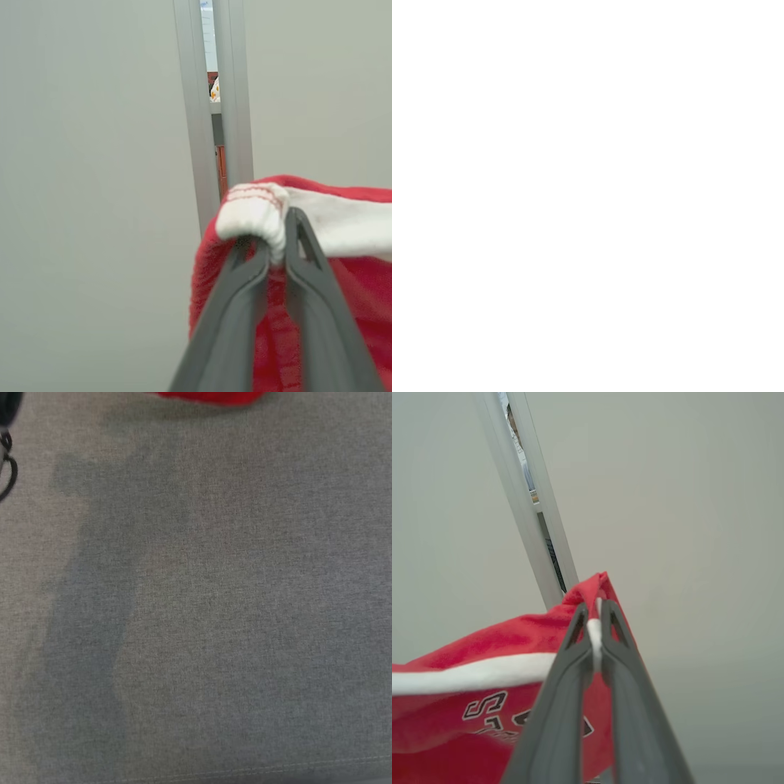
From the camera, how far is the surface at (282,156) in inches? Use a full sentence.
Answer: The photo places the surface at (282,156) at a depth of 19.1 inches.
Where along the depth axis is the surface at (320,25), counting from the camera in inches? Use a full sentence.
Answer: The scene depth at the surface at (320,25) is 17.9 inches.
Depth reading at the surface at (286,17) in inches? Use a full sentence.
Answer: From where the picture was taken, the surface at (286,17) is about 17.6 inches away.
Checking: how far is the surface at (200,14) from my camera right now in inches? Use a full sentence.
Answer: From the lens, the surface at (200,14) is about 17.0 inches away.
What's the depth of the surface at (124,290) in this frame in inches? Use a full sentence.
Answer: Relative to the camera, the surface at (124,290) sits at a depth of 19.3 inches.
